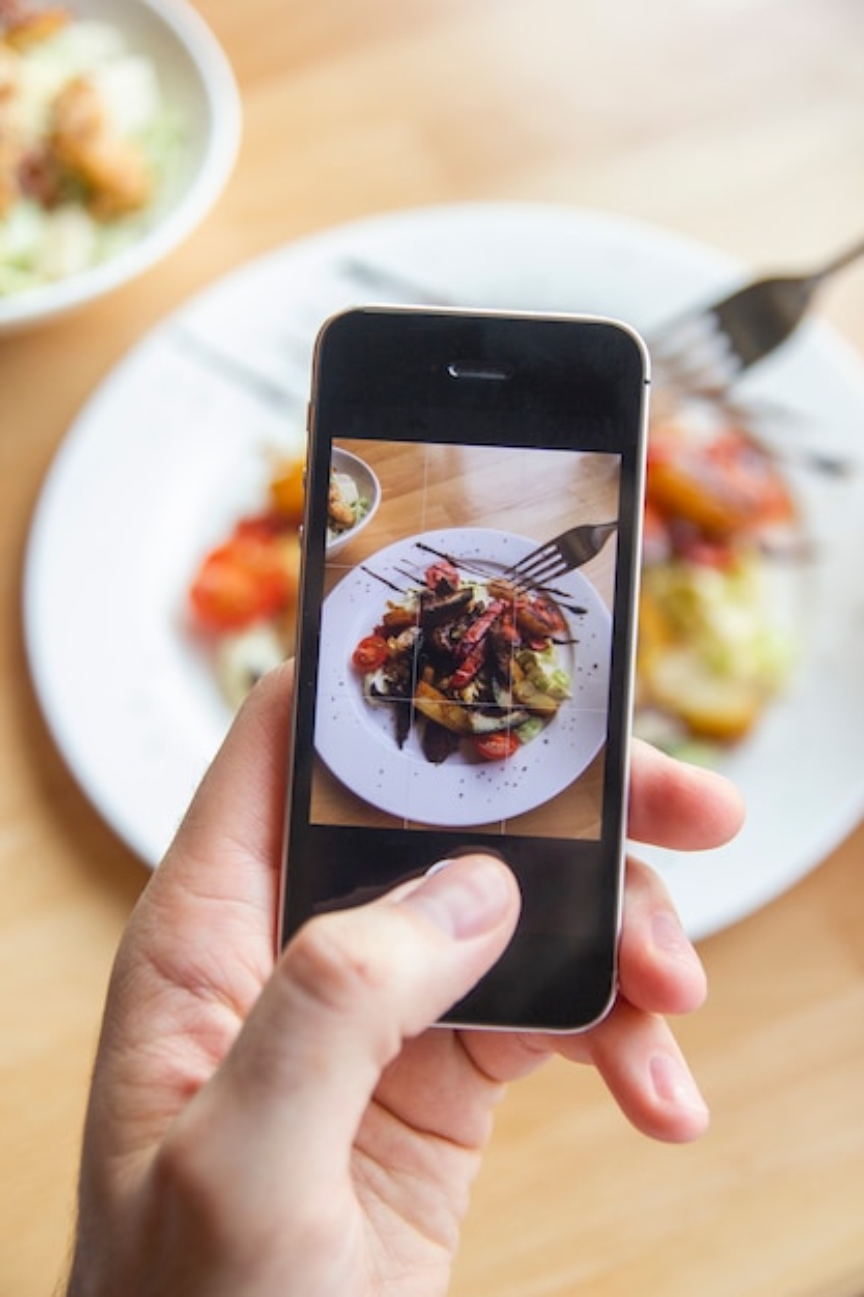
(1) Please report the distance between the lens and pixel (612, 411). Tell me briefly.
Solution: Roughly 351mm.
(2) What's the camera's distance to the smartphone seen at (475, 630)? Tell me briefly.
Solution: Somewhere near 347mm.
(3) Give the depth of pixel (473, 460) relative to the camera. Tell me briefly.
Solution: Pixel (473, 460) sits about 352mm away.
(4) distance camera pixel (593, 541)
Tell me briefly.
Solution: Roughly 350mm from the viewpoint.
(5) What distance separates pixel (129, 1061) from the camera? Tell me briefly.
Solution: Pixel (129, 1061) sits about 332mm away.
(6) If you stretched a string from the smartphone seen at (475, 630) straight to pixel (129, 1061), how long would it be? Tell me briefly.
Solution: 93mm
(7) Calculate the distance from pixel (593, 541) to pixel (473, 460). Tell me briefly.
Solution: Around 25mm, point to point.
